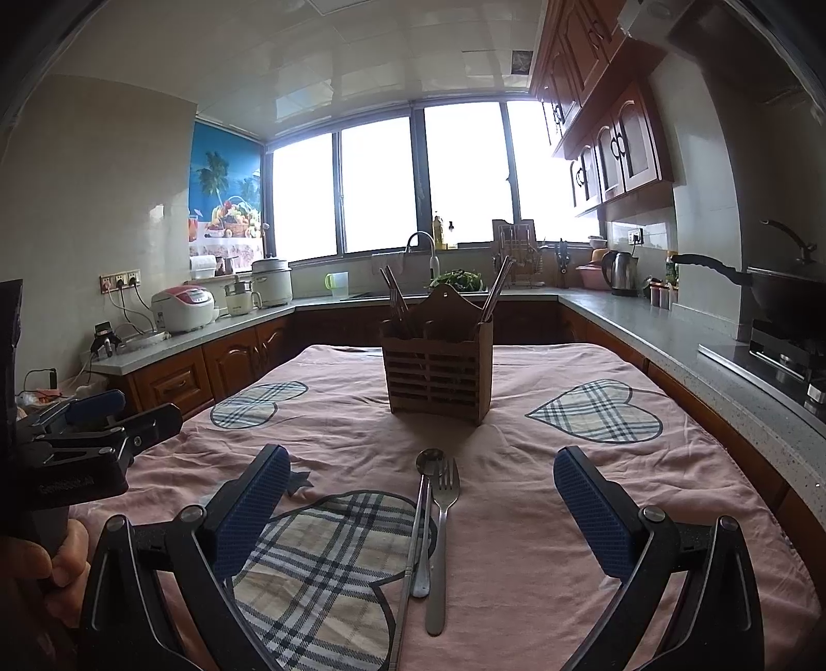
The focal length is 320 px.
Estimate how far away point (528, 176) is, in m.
1.938
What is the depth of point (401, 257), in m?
2.057
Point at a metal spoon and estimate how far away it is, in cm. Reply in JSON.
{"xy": [428, 460], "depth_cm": 33.0}
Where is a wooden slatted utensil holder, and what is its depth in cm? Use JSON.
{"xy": [440, 371], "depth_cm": 42.9}
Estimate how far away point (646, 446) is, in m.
0.296
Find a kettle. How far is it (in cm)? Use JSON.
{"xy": [620, 261], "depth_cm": 131.5}
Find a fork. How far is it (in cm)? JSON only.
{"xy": [445, 485], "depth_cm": 29.8}
